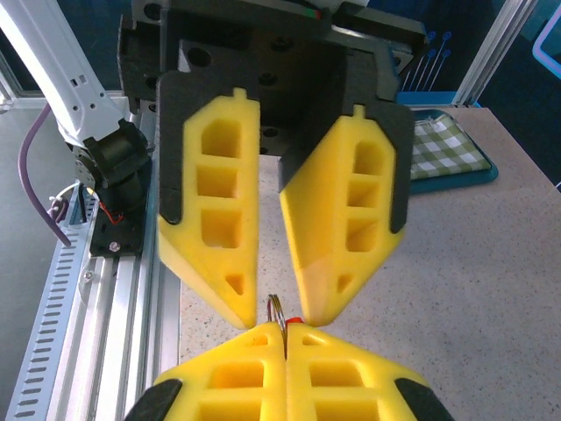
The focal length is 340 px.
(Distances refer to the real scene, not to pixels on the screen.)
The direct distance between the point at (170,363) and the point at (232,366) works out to 0.382 metres.
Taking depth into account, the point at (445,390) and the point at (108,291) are 0.443 metres apart.
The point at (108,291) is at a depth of 0.450 metres.
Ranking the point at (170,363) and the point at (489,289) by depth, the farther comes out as the point at (489,289).
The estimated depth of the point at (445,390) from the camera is 0.411 metres.
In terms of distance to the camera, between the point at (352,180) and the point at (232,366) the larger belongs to the point at (352,180).
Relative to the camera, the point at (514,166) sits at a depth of 0.685 metres.
